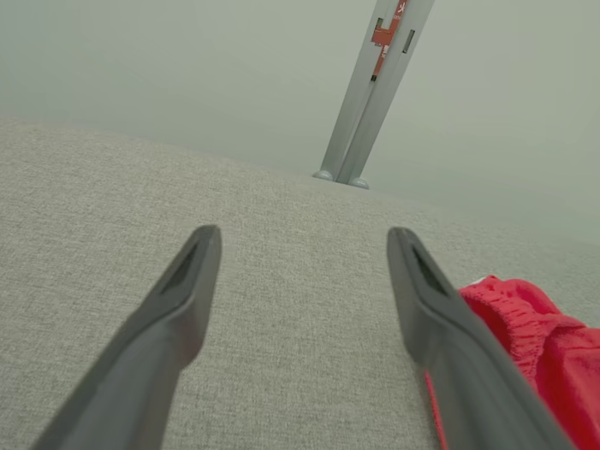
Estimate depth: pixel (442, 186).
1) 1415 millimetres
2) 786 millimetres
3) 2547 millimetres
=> 2
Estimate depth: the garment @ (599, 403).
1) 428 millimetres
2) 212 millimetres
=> 2
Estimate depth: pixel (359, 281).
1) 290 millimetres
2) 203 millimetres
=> 1
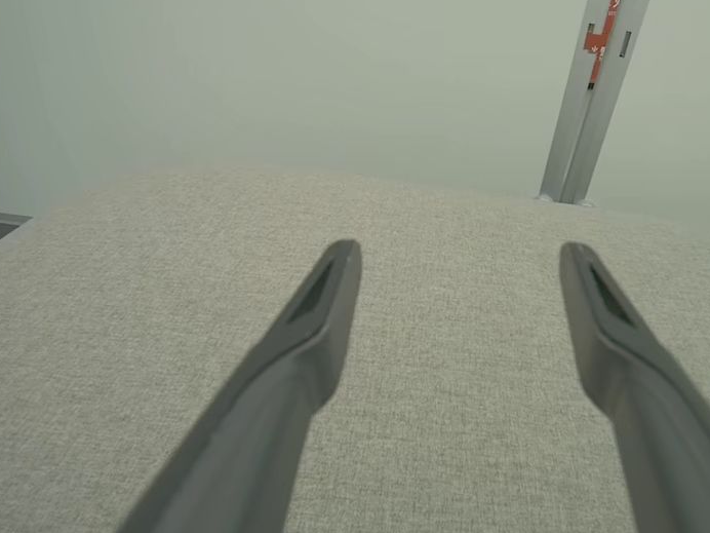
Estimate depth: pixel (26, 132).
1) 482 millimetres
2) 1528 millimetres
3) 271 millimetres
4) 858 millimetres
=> 4
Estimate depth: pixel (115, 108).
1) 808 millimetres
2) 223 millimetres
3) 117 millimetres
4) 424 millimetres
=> 1
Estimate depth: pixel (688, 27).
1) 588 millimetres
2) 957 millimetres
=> 1
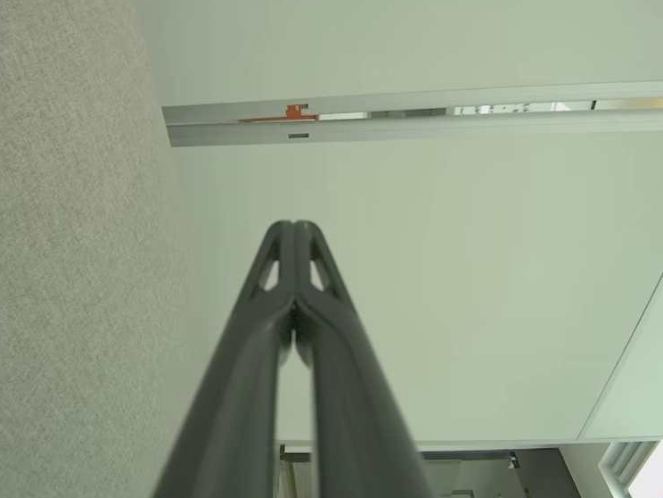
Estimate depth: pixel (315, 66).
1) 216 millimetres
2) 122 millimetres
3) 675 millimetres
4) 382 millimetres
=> 3
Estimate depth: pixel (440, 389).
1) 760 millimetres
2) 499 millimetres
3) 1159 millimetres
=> 3
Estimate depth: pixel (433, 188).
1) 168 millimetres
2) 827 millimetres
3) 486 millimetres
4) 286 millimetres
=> 2
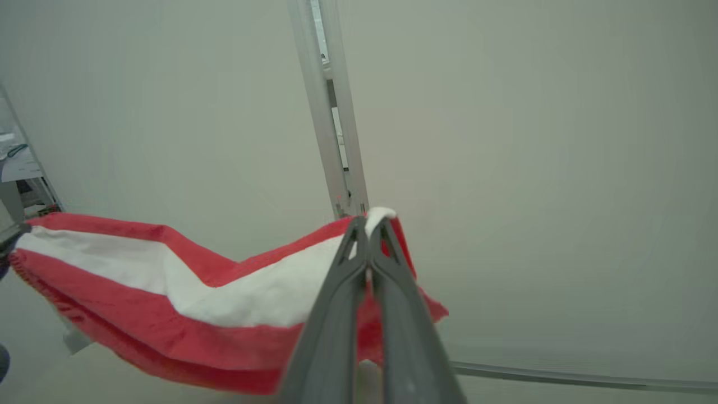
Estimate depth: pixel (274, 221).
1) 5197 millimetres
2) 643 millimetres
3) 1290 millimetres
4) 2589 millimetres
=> 2
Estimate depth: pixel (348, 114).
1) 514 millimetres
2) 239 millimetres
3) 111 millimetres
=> 1
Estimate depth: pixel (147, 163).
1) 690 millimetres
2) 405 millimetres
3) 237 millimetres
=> 1
